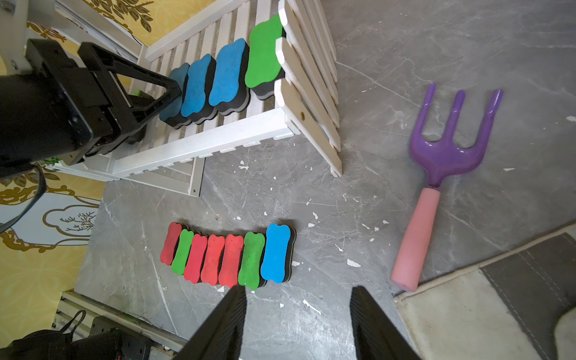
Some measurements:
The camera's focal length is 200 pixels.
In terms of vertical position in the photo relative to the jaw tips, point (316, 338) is further down.
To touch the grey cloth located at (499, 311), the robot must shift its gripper 7 inches right, 4 inches down and 2 inches forward.
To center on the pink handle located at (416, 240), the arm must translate right.
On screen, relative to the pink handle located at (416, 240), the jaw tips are lower.
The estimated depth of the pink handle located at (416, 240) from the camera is 8 inches.
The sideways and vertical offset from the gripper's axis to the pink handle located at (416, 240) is 5 inches right and 2 inches down.
